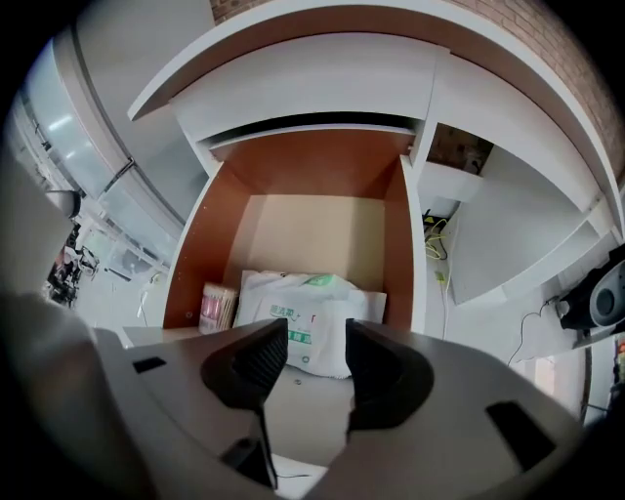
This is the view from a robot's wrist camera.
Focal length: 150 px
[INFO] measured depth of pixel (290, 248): 0.25 metres
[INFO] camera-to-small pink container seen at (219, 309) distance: 0.18 metres
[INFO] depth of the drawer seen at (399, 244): 0.15 metres
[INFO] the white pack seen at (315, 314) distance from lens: 0.17 metres
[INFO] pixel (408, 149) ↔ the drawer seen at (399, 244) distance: 0.12 metres
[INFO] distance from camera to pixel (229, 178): 0.23 metres
